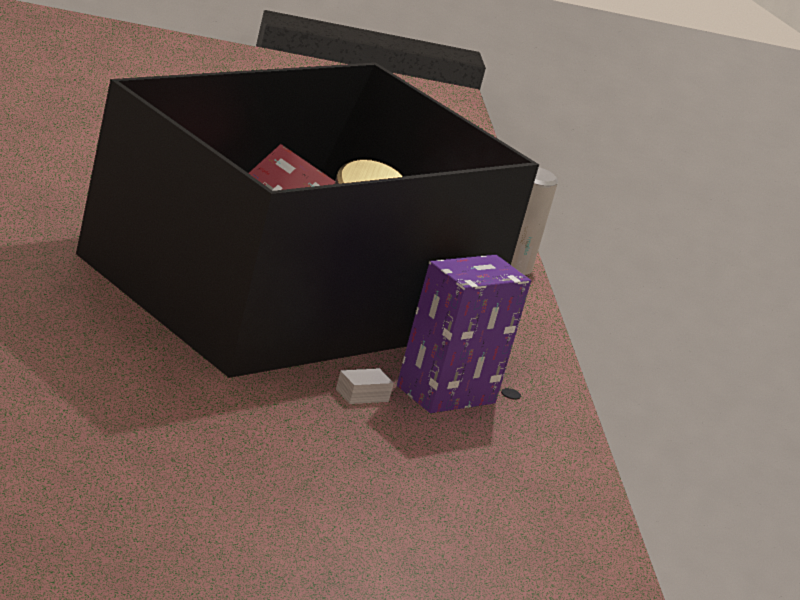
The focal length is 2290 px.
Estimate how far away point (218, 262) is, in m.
2.451
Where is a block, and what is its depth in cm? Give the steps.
Location: (364, 386)
Opposite edges: (336, 387), (392, 384)
Size in the image = √((392 - 336)² + (387 - 384)²) = 56 px
True size ≈ 6.1 cm
Depth = focal length · true size / size in the image = 2290 · 6.1 / 56 = 249.4 cm
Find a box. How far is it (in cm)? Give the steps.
Location: (463, 333)
Opposite edges: (442, 411), (484, 256)
Size in the image = √((484 - 442)² + (411 - 256)²) = 161 px
True size ≈ 17.7 cm
Depth = focal length · true size / size in the image = 2290 · 17.7 / 161 = 251.8 cm
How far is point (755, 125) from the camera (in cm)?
667.6
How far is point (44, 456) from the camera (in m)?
2.223
